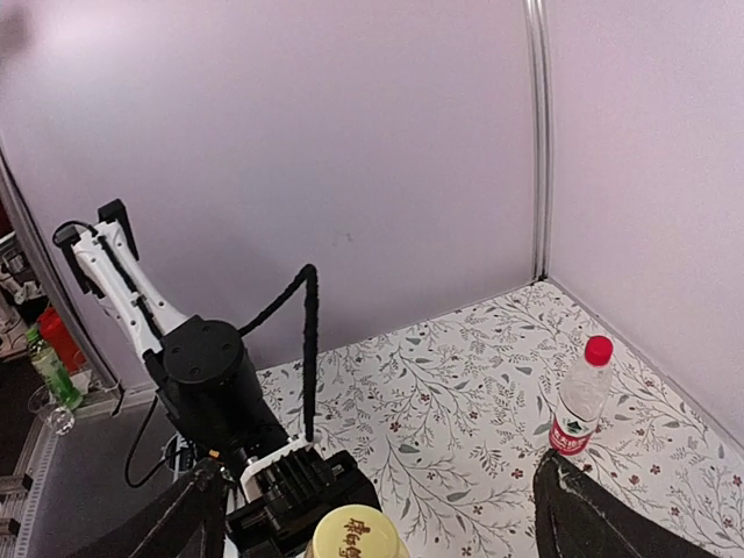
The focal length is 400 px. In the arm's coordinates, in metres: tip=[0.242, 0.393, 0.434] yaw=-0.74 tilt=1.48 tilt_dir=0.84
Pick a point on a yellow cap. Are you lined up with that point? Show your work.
Yellow cap: pixel (355, 531)
Going straight down, the gripper lands at: (396, 531)
Error right in the picture ≈ -0.013 m
Error up in the picture ≈ 0.000 m
Picture right, in the arm's axes = (cos(yaw), sin(yaw)) = (cos(-0.74), sin(-0.74)) = (0.738, -0.674)
Picture up, in the arm's axes = (-sin(yaw), cos(yaw)) = (0.674, 0.738)
Move = error right × picture right + error up × picture up = -0.013 × (0.738, -0.674) + 0.000 × (0.674, 0.738) = (-0.010, 0.009) m
Goal = tip + move = (0.242, 0.393) + (-0.010, 0.009) = (0.232, 0.402) m
Length of the move = √((-0.010)² + 0.009²) = 0.013 m
Lined up (within 0.02 m)? 0.013 < 0.02, so yes
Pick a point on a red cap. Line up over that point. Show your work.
Red cap: pixel (598, 353)
Going straight down, the gripper lands at: (396, 531)
Error right in the picture ≈ 0.206 m
Error up in the picture ≈ 0.222 m
Picture right, in the arm's axes = (cos(yaw), sin(yaw)) = (cos(-0.74), sin(-0.74)) = (0.738, -0.674)
Picture up, in the arm's axes = (-sin(yaw), cos(yaw)) = (0.674, 0.738)
Move = error right × picture right + error up × picture up = 0.206 × (0.738, -0.674) + 0.222 × (0.674, 0.738) = (0.302, 0.025) m
Goal = tip + move = (0.242, 0.393) + (0.302, 0.025) = (0.544, 0.418) m
Length of the move = √(0.302² + 0.025²) = 0.303 m
Already lined up (within 0.02 m)? 0.303 ≥ 0.02, so no
